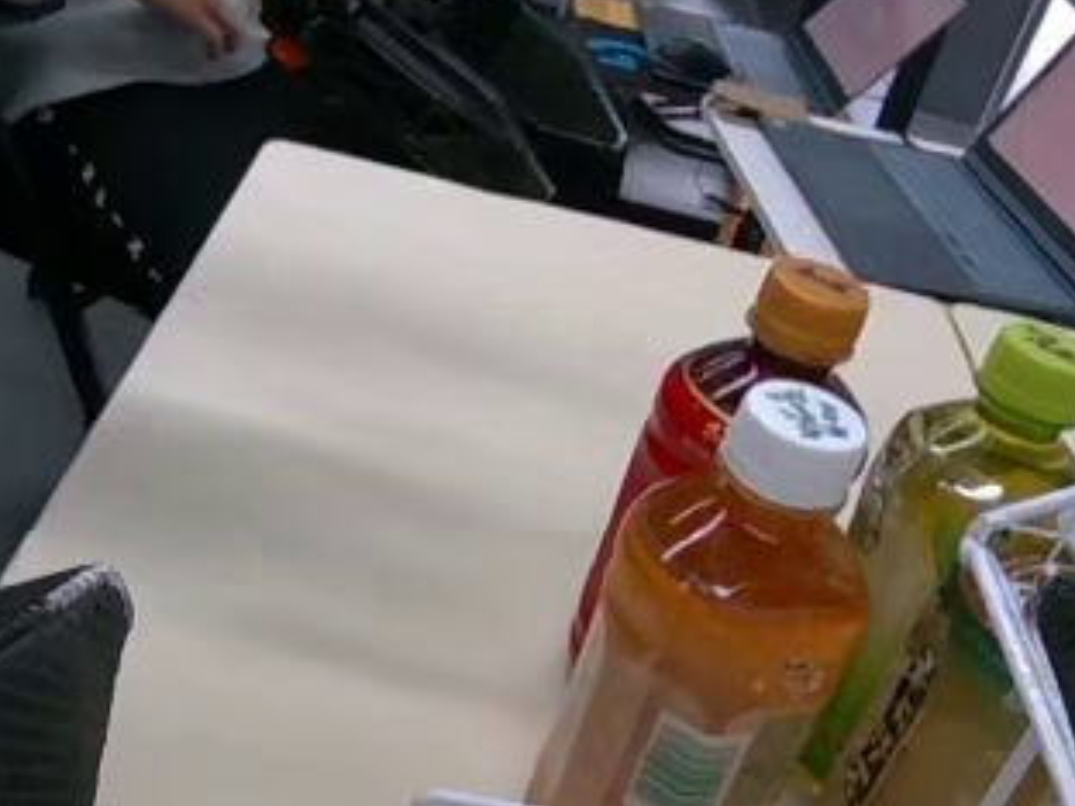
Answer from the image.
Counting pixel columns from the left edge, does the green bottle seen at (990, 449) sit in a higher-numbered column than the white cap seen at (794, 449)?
yes

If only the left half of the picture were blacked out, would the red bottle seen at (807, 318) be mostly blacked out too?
no

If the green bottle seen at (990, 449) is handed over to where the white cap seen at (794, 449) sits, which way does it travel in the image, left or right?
left

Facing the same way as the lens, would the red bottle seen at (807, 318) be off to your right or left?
right

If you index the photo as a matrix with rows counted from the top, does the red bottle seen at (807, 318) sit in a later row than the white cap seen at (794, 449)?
no

